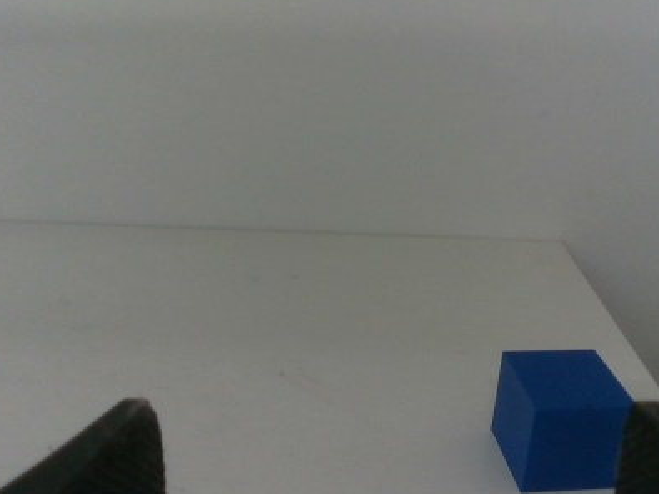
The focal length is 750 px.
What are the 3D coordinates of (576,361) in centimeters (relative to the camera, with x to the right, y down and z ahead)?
(12.8, 5.9, 38.9)

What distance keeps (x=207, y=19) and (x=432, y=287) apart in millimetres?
275

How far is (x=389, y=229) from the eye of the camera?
26.28 inches

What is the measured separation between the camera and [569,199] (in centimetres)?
65.3

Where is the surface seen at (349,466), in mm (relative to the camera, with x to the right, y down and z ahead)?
(10, 112, 387)

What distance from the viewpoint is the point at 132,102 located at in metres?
0.628

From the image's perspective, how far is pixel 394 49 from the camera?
1.984ft

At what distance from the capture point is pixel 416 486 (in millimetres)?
375

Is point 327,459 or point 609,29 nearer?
point 327,459

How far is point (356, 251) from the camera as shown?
63.9 cm

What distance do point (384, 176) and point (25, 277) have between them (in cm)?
29.5

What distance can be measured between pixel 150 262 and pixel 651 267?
1.440ft

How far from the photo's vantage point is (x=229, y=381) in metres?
0.456

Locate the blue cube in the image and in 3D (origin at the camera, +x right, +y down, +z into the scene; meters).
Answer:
(561, 419), at (0.109, 0.081, 0.351)

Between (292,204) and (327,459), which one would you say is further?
(292,204)

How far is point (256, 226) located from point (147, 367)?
22.8 cm

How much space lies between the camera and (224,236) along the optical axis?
0.658 metres

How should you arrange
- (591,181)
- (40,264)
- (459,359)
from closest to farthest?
1. (459,359)
2. (40,264)
3. (591,181)
